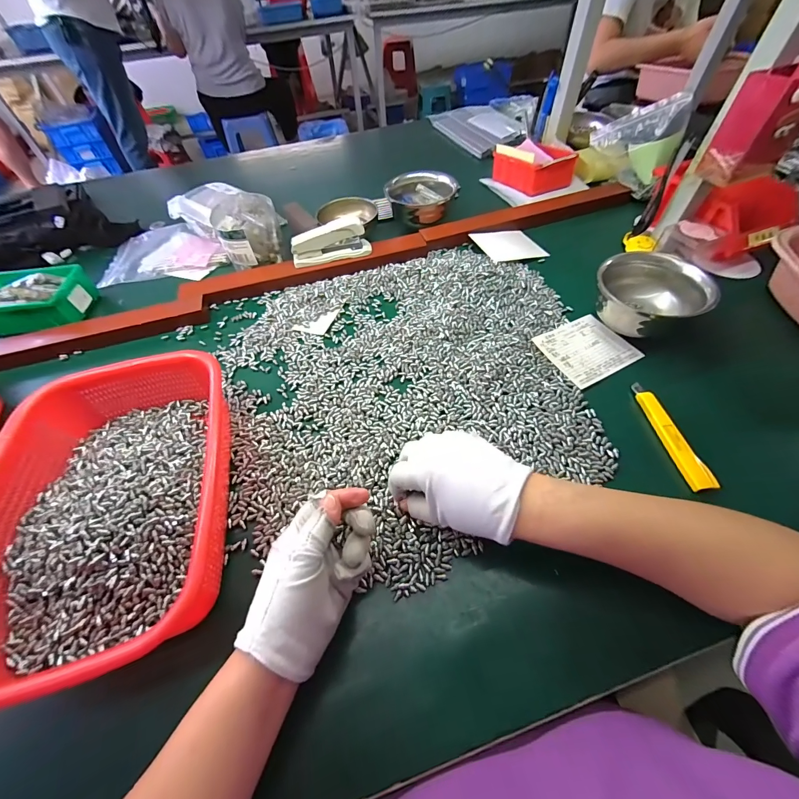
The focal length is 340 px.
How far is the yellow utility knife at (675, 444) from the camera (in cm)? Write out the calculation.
Edges: (631, 385), (708, 489)
Actual size across the view ≈ 13.7 cm
Size in the image = sqrt((708 - 631)^2 + (489 - 385)^2) = 129 px
Depth = focal length * actual size / size in the image = 340 * 13.7 / 129 = 36.1 cm
